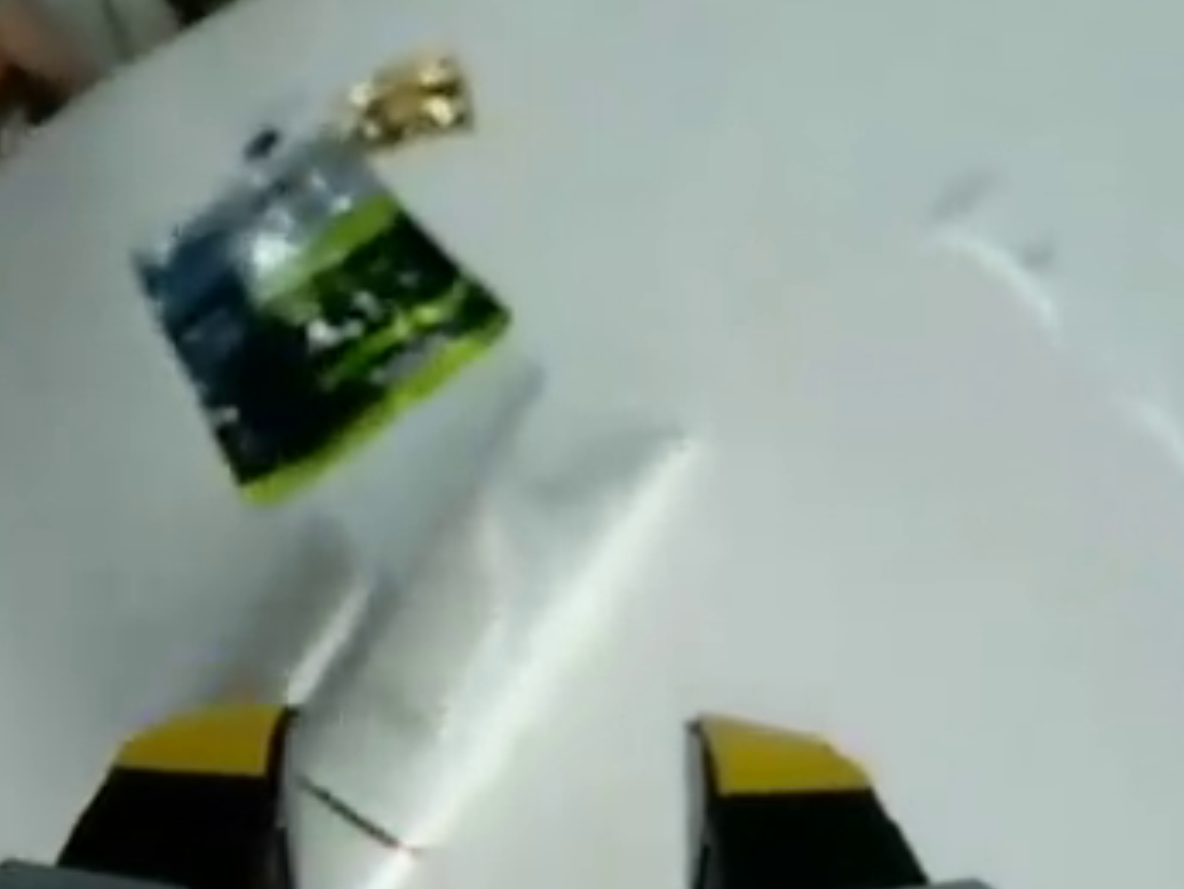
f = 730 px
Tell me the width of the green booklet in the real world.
I'd put it at 11.3 centimeters.

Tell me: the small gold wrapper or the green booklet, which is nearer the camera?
I'd say the green booklet.

